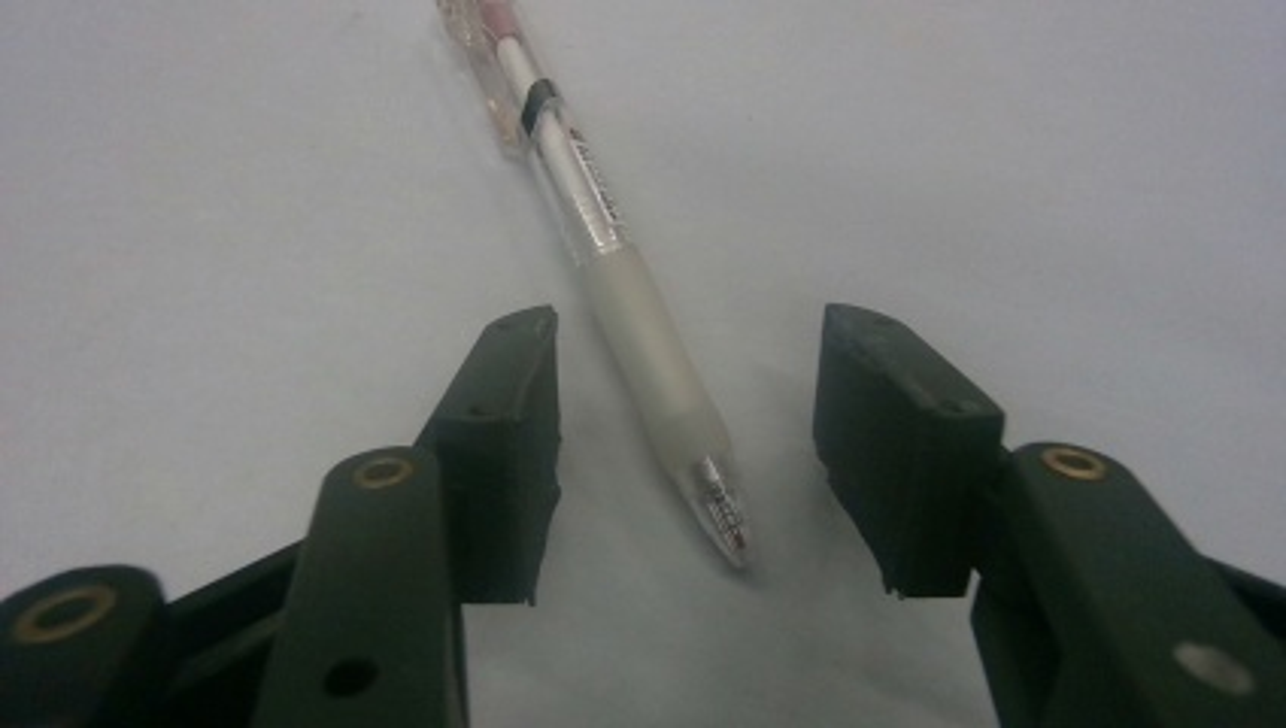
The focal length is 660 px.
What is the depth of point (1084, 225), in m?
0.13
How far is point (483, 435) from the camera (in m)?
0.07
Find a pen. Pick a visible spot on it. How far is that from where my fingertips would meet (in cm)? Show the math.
Where the fingertips would meet: pixel (693, 414), depth ≈ 11.2 cm
Pen: pixel (538, 128), depth ≈ 13.1 cm
Forward = object depth - fingertip depth = 13.1 - 11.2 = 1.9 cm
Right of the fingertips ≈ -2.9 cm
Down from the fingertips ≈ -5.6 cm
Straight-line distance = √(forward² + right² + down²) = √(1.9² + (-2.9)² + (-5.6)²) = 6.6 cm
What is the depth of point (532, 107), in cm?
13.2
